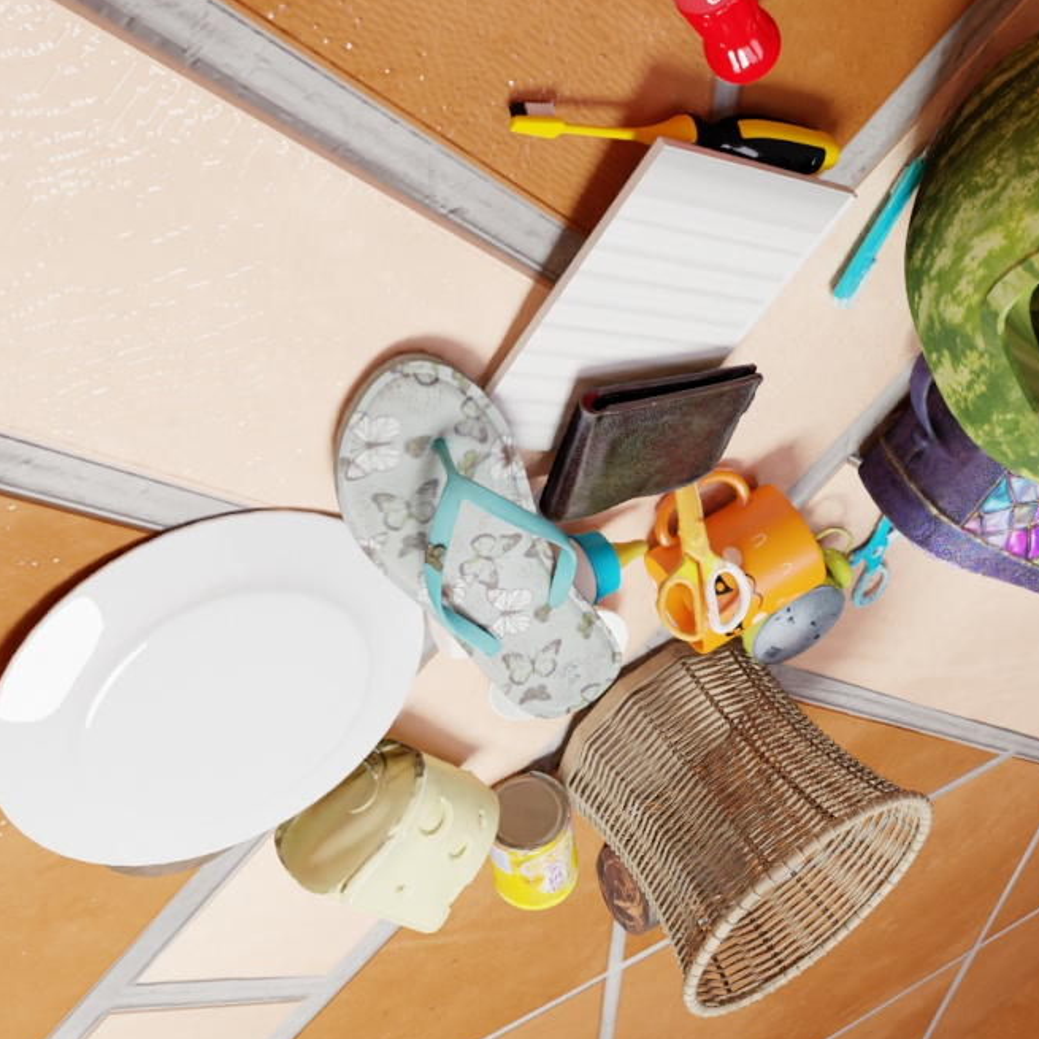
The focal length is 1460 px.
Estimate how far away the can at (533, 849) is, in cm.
110.2
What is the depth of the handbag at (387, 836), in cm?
96.7
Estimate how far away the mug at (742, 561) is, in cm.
96.5
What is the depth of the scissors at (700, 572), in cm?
91.4
